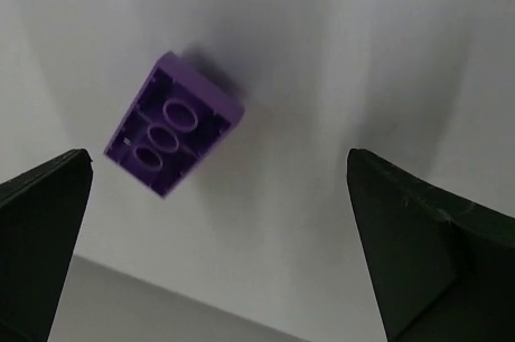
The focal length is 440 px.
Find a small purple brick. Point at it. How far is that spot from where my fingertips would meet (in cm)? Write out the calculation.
Where the fingertips would meet: at (215, 160), depth ≈ 14.9 cm
Small purple brick: at (180, 114), depth ≈ 14.8 cm
Forward = object depth − fingertip depth = 14.8 − 14.9 = -0.1 cm
Right of the fingertips ≈ -1.2 cm
Down from the fingertips ≈ -1.6 cm
Total distance = √(forward² + right² + down²) = √((-0.1)² + (-1.2)² + (-1.6)²) = 2.0 cm
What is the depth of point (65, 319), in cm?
38.2
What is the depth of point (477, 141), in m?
0.131
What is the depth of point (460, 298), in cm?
7.7
